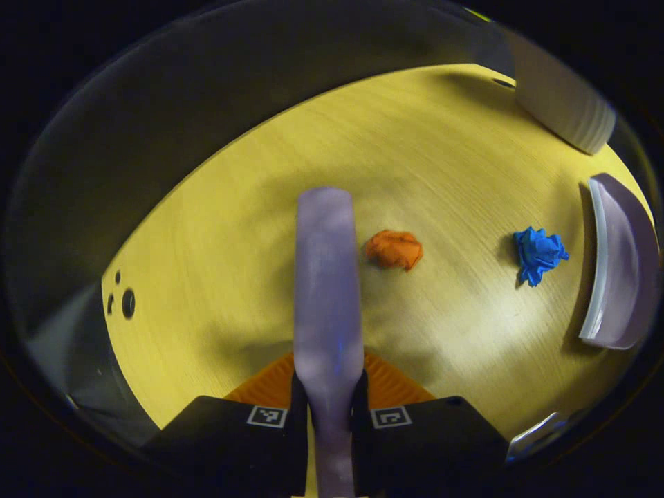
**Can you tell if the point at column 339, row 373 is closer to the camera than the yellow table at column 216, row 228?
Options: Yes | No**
Yes

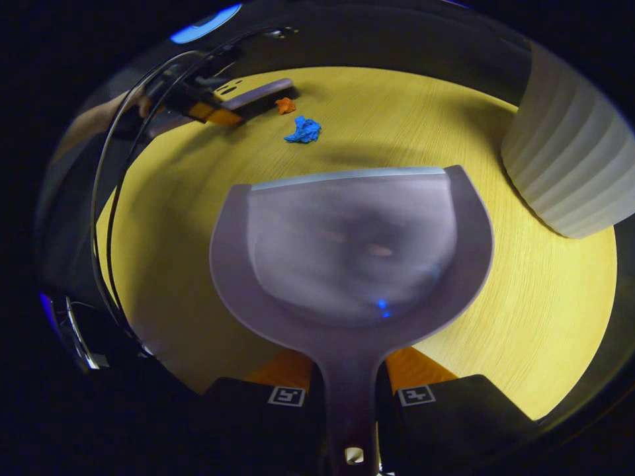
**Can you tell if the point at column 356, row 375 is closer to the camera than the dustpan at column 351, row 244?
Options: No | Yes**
Yes

